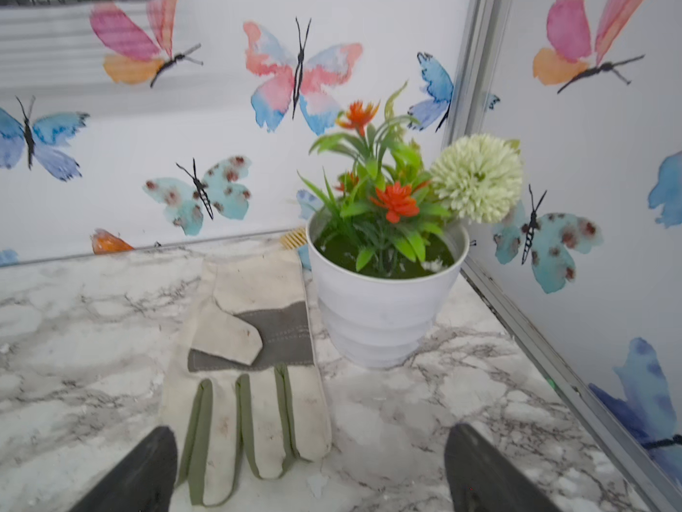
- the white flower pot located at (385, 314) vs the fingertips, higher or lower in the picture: higher
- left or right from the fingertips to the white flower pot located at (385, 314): right
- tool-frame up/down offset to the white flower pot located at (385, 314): down by 2.3 in
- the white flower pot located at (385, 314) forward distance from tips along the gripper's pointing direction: 5.7 in
